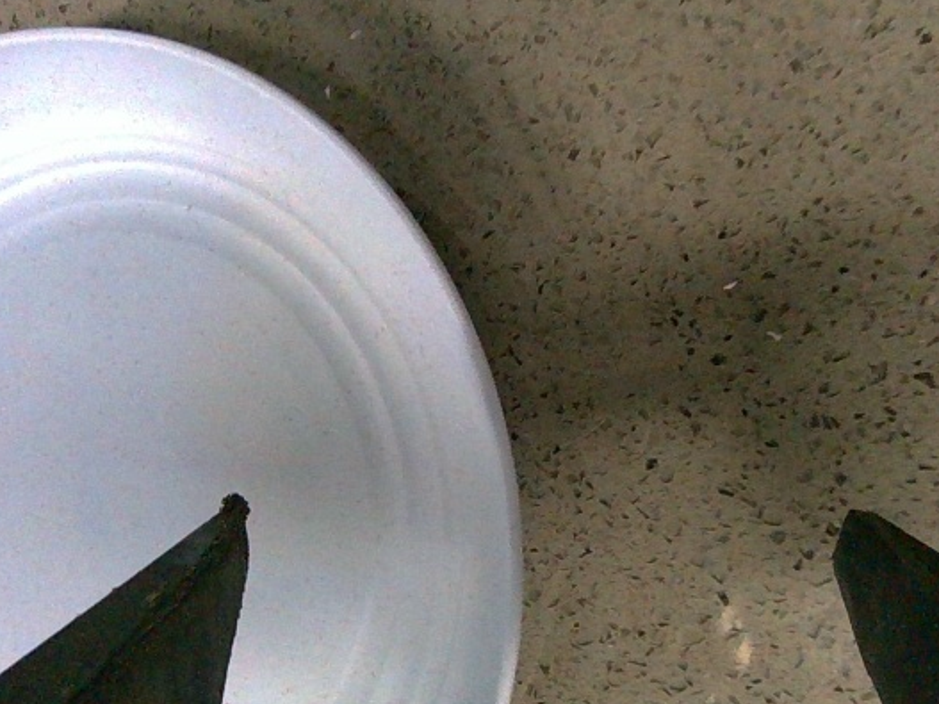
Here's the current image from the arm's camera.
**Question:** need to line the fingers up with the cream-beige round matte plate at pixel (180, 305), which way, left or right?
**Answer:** left

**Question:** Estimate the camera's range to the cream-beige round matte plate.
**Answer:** 6.6 inches

